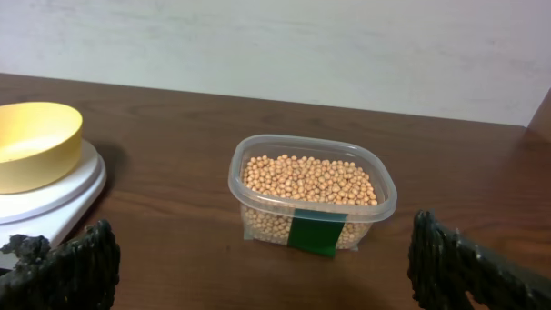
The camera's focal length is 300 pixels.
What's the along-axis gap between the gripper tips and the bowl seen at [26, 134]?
9.1 inches
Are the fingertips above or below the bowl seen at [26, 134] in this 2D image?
below
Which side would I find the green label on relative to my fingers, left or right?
right
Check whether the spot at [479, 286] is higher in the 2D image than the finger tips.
no
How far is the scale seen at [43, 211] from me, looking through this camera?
10.8 inches
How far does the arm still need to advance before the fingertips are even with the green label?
5.8 inches
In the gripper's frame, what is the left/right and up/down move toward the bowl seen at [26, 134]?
left: 10.3 inches, down: 2.2 inches
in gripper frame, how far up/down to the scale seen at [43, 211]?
down: 4.0 inches
